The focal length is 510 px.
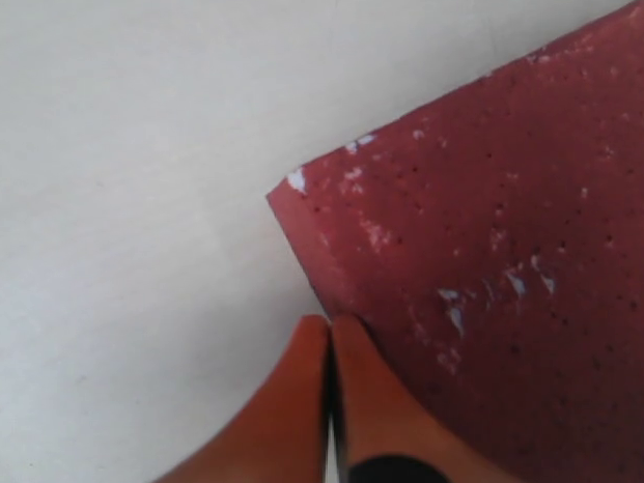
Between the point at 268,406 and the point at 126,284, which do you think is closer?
the point at 268,406

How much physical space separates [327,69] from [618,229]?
0.096m

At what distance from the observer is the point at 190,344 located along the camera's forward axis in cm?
15.3

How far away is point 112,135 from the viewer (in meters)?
0.151

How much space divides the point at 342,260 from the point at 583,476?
7.5cm

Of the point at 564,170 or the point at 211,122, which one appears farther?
the point at 211,122

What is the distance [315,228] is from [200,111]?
68 millimetres

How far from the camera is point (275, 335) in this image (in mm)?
158

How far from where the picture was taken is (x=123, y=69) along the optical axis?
5.98 inches

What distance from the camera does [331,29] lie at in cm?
16.5

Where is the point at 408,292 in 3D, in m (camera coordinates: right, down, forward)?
(0.019, 0.011, 0.113)

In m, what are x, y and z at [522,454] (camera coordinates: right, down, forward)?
(0.045, 0.048, 0.117)

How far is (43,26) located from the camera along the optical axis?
0.148 metres

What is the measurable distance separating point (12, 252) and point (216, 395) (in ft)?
0.229

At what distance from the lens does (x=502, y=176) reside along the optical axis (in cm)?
12.0

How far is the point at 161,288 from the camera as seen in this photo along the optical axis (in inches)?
5.98

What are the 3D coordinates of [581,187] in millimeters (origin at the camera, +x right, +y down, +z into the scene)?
(63, -13, 125)

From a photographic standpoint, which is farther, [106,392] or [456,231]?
[106,392]

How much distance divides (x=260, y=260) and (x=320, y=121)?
0.049 m

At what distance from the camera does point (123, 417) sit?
0.486ft

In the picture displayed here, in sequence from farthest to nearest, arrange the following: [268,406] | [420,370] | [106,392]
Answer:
[106,392] → [420,370] → [268,406]

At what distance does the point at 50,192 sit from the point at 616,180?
0.499ft

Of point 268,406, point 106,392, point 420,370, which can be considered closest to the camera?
point 268,406
